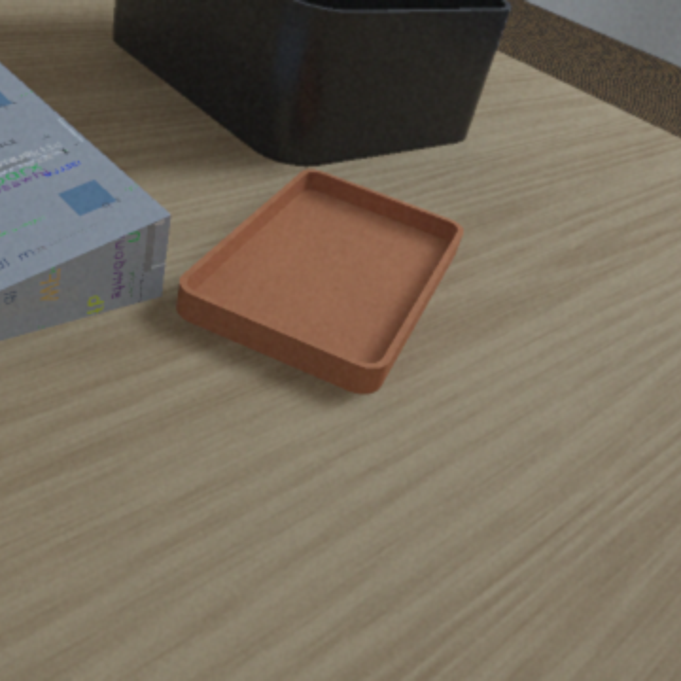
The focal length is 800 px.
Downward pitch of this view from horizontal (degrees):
36 deg
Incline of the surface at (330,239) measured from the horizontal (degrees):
0 deg
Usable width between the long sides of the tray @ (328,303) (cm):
6.5 centimeters
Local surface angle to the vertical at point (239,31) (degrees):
0 deg
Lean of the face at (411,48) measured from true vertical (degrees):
0 deg
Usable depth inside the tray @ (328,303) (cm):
0.8 centimeters
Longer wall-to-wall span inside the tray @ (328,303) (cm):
10.7 centimeters
